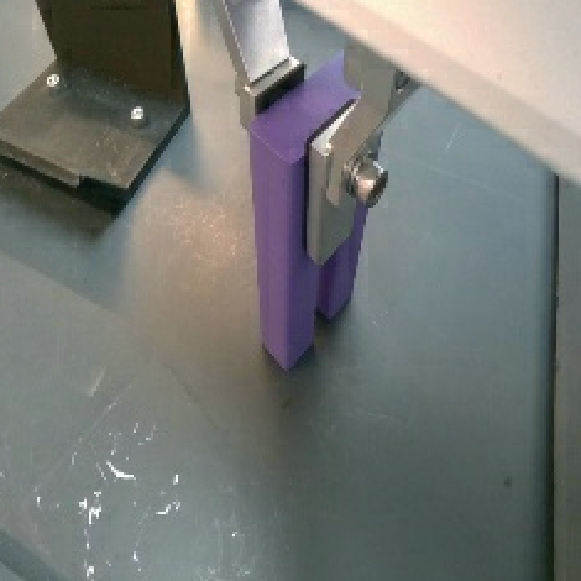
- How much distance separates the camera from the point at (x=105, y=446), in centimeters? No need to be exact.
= 17
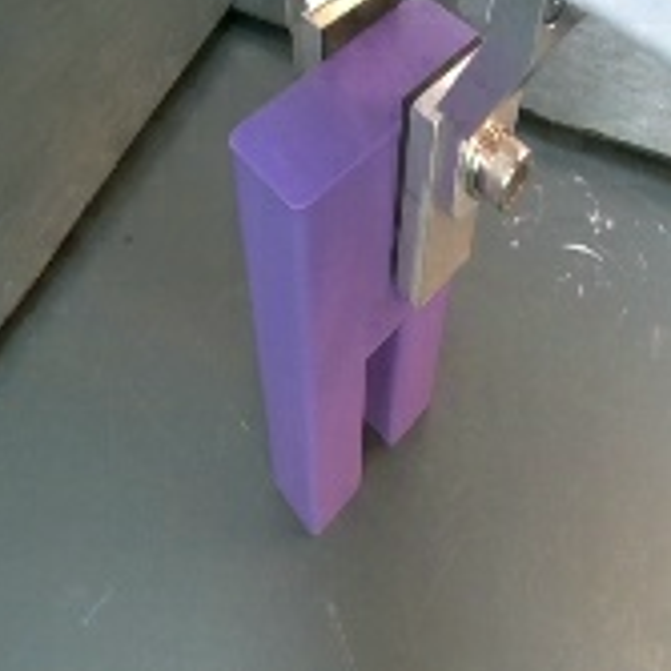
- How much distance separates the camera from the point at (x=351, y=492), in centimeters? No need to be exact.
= 19
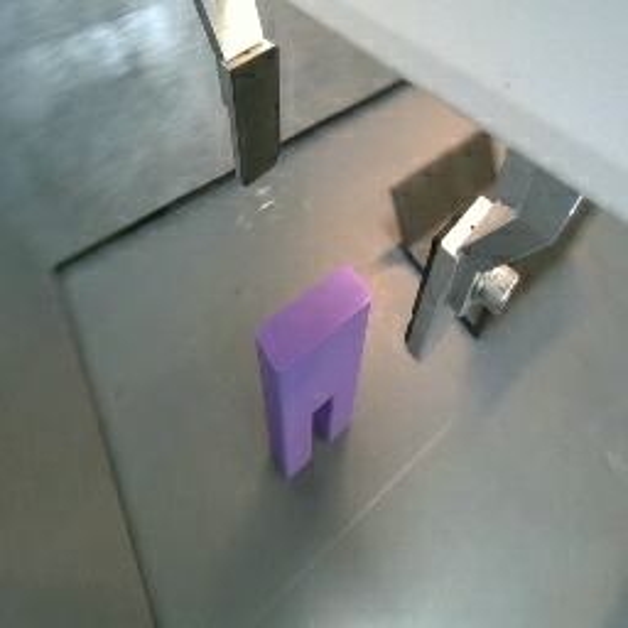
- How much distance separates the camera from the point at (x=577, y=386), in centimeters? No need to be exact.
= 27
